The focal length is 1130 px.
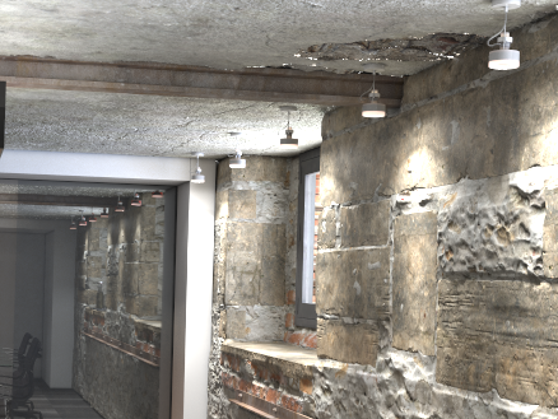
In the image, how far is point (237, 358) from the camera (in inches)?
238

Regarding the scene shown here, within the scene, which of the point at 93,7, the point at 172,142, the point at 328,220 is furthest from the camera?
the point at 172,142

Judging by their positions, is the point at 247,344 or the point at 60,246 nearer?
the point at 247,344

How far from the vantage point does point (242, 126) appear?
5374 mm

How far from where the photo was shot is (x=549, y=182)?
3045 millimetres

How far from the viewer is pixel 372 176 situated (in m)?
4.30

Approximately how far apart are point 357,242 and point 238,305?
2.14 meters

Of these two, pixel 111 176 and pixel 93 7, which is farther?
pixel 111 176

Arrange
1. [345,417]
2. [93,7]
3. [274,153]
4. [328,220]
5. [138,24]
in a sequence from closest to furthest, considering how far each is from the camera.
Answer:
1. [93,7]
2. [138,24]
3. [345,417]
4. [328,220]
5. [274,153]

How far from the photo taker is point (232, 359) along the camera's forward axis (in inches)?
243

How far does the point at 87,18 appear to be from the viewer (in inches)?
126

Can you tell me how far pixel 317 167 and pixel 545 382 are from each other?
125 inches

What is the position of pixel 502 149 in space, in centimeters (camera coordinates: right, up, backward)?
(63, 17, -333)

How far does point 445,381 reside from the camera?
11.8 feet

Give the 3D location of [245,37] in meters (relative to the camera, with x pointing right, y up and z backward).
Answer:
(-0.10, 0.51, -3.43)

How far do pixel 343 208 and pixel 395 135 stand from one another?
0.58m

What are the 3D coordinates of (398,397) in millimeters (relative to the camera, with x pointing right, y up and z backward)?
(409, -653, -3941)

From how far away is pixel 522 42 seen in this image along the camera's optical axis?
10.7ft

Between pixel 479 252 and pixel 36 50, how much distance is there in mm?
1530

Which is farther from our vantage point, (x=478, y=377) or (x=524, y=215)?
(x=478, y=377)

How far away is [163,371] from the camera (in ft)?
23.0

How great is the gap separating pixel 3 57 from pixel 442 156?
148 centimetres

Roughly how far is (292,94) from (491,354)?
1.20m
